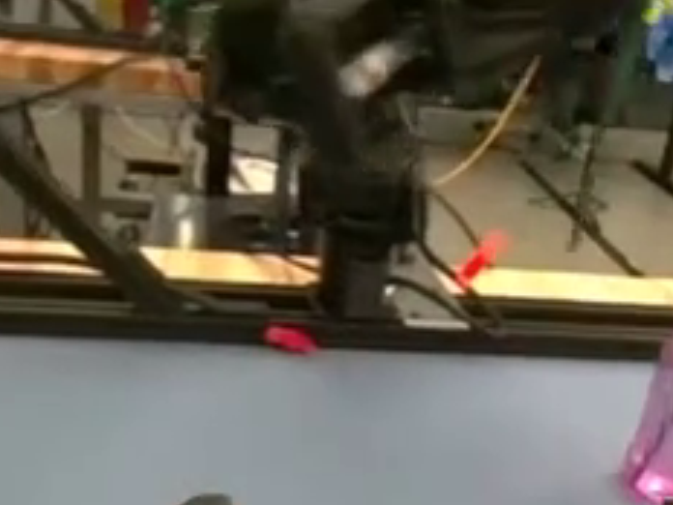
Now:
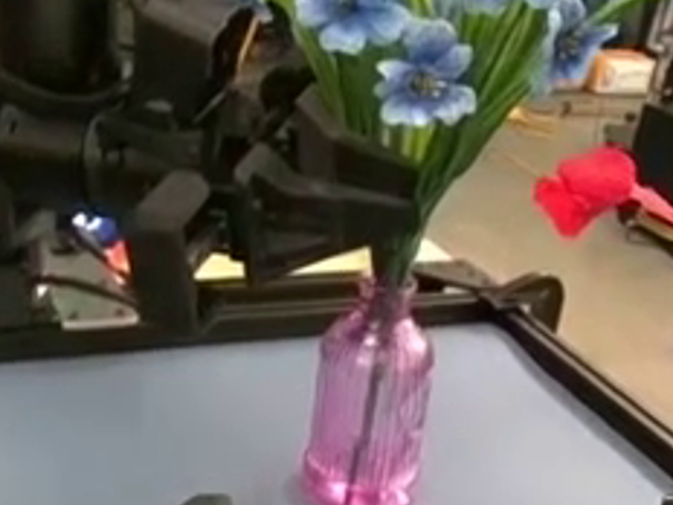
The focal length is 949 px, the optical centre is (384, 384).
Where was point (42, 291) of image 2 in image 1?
[389, 291]
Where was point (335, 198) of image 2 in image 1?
moved
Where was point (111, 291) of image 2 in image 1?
[444, 299]
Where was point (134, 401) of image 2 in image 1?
[465, 395]
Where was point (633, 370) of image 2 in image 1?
out of view
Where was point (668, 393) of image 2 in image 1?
out of view
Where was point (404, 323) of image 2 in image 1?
out of view
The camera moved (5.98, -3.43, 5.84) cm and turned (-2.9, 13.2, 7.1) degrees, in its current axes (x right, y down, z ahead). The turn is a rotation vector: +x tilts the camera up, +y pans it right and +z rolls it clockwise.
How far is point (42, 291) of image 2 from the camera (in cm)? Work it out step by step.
Match in image 1: (389, 291)
Lens distortion: small
Without the rotation = (389, 291) rotated by (2.9, -13.2, -7.1) degrees = (151, 253)
Disparity in x = 151 - 42 = 109 px
Pixels from centre = 151 - 384 = -233 px
Depth = (focal length * move right - pixels from centre * move ahead) / disparity = (949 * 5.98 - (-233) * 5.84) / 109 = (5675.02 - (-1360.72)) / 109 = 7035.74 / 109 = 64.5 cm
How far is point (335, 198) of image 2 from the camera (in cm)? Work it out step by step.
Match in image 1: it moved, so can't triangulate
Depth by eye: about 38.8 cm
